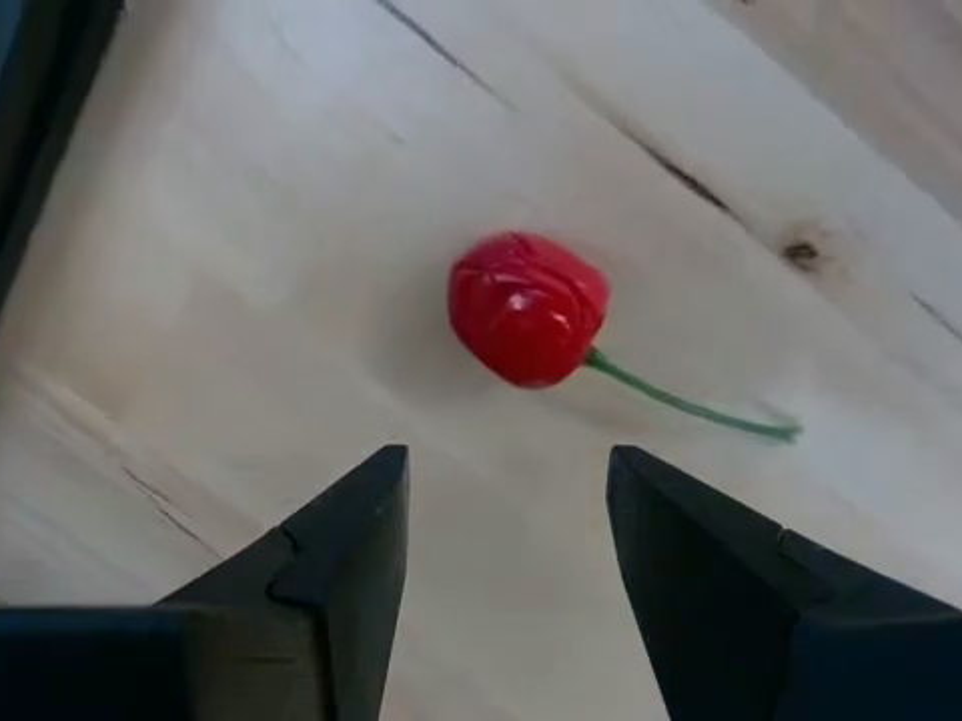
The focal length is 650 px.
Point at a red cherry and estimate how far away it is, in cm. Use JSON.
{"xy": [530, 307], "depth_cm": 9.8}
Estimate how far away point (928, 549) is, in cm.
11.9
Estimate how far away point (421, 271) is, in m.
0.117
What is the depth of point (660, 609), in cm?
8.5
